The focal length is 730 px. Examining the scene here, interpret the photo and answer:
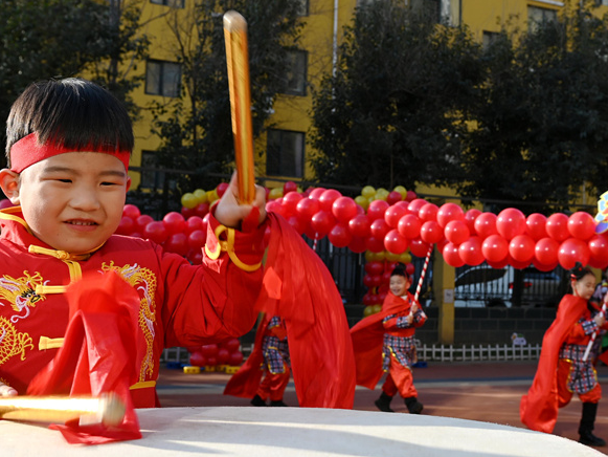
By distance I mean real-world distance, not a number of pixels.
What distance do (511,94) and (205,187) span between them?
7275 mm

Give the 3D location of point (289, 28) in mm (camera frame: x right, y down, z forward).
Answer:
(-288, -3911, 14620)

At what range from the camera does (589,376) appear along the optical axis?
226 inches

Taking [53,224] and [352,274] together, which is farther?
[352,274]

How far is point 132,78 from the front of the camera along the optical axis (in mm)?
12968

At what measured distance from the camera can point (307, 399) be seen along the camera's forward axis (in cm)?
222

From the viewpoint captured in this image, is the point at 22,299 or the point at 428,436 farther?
the point at 22,299

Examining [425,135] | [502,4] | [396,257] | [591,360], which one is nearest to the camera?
[591,360]

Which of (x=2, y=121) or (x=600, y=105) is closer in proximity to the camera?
(x=2, y=121)

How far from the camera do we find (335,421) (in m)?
1.32

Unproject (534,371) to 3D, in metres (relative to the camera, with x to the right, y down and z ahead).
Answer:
(3.70, 2.30, 11.60)

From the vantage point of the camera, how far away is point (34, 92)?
164 cm

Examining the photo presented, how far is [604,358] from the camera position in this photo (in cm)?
762

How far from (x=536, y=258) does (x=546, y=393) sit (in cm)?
107

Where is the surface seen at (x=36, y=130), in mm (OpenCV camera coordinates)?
(-574, -209, 1578)

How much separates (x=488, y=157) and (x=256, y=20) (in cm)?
589

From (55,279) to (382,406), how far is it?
5345 mm

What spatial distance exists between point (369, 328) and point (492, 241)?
4.65 feet

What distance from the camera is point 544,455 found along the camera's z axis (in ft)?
3.54

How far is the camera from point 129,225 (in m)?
7.16

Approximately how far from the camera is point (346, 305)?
11495 mm

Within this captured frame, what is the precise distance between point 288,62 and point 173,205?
5.37 meters

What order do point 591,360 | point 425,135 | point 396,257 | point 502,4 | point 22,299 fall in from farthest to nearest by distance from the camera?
point 502,4 → point 425,135 → point 396,257 → point 591,360 → point 22,299
